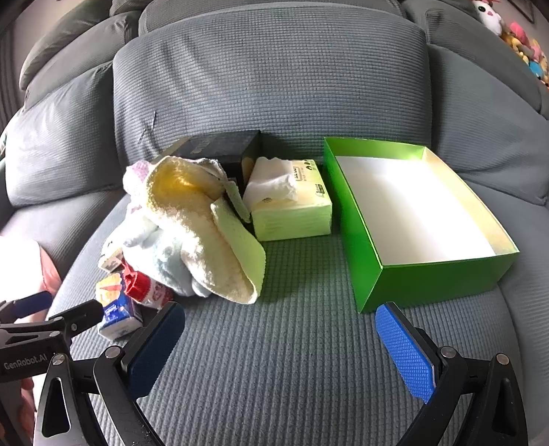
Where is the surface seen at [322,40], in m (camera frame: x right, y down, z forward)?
(0.078, -0.309, 0.289)

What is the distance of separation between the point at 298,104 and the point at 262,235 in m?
0.223

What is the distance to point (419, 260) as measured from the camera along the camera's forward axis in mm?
226

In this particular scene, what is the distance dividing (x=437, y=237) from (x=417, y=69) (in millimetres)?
318

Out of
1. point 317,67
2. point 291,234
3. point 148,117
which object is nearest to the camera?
point 291,234

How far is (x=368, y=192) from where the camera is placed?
0.319 meters

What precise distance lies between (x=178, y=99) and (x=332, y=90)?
27.1 cm

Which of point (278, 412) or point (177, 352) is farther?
point (177, 352)

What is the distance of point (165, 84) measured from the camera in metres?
0.336

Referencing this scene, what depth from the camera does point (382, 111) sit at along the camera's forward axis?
0.333m

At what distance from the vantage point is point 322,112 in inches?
13.27

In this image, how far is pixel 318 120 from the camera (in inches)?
13.51

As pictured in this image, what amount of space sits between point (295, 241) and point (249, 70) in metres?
0.285

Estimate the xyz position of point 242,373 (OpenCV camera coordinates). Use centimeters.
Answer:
(-2.8, 12.7, 16.2)

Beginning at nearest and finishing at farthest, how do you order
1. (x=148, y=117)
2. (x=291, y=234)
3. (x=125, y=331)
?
(x=125, y=331), (x=291, y=234), (x=148, y=117)

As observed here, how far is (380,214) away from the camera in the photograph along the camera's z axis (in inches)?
11.27

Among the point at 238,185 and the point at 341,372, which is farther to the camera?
the point at 238,185

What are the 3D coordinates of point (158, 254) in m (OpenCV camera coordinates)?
(-0.100, 0.025, 0.177)

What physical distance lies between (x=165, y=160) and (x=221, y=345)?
17.3cm

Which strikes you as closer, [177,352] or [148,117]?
[177,352]

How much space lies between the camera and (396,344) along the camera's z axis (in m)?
0.079

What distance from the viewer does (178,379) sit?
0.154 metres

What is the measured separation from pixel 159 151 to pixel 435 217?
0.493m
